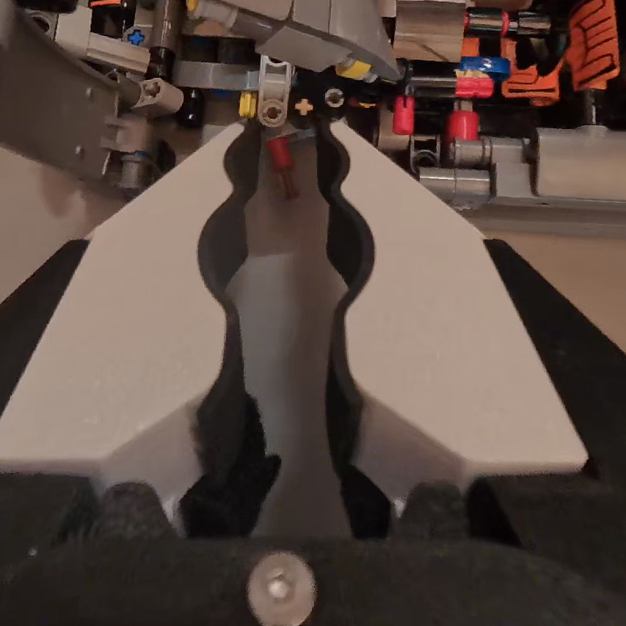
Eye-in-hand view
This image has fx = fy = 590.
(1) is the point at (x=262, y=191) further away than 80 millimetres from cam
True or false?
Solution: true
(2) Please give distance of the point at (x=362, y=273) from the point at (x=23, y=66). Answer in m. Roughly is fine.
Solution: Approximately 0.07 metres.
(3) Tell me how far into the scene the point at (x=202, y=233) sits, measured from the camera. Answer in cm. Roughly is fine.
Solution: Approximately 9 centimetres.
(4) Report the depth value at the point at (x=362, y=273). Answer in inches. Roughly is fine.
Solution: 4 inches from the camera.
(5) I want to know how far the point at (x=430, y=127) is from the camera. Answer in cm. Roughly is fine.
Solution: The camera is 14 centimetres from the point at (x=430, y=127).
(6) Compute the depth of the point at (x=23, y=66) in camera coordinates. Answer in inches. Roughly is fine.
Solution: The depth is 4 inches.
